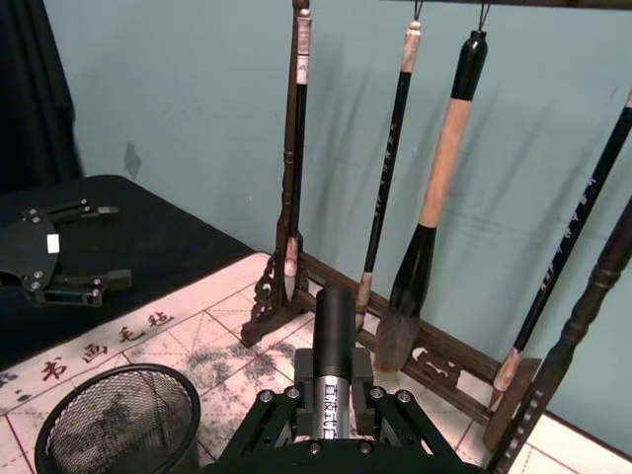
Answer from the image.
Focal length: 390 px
Input: As seen in the photo, which lies farther from the camera: the marker seen at <334, 336> or the spot at <384, 177>?
Output: The spot at <384, 177>.
Input: I'd like the distance from the camera to the spot at <279, 45>. Answer in centimeters.
Output: 44.4 centimetres.
Input: Can you tell how far the spot at <71, 164> is from the camera in centimeters?
Output: 86.1 centimetres.
Input: Is the spot at <530, 134> less than 50 centimetres away from where the picture was taken?
Output: Yep.
Input: The spot at <496, 282> to the marker seen at <334, 336>, how far in centimeters?
Output: 26.4 centimetres.
Input: Along the viewing direction, how far away is the spot at <619, 304> in centimeters?
Output: 31.0 centimetres.
